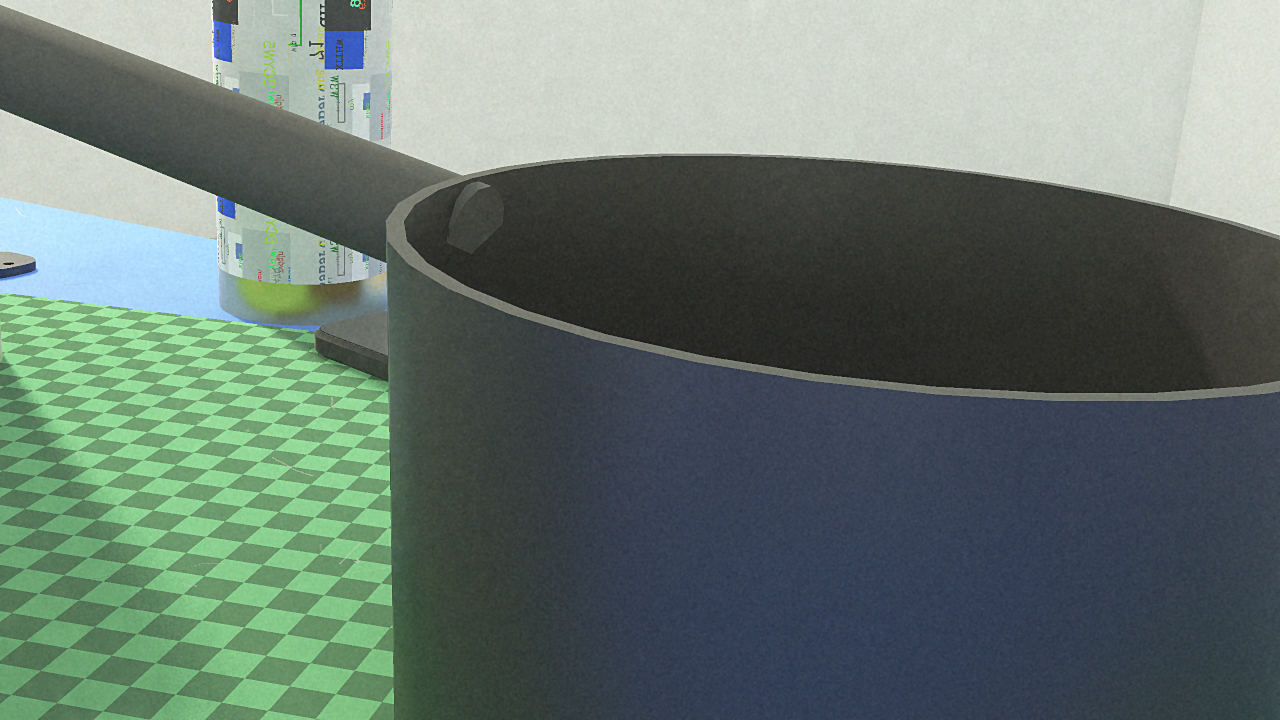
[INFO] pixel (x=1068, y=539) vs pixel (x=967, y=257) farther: pixel (x=967, y=257)
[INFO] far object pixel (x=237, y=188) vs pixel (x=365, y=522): pixel (x=365, y=522)
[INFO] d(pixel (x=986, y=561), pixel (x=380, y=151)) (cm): 16
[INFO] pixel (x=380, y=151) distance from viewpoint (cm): 30
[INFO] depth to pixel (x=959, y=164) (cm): 430
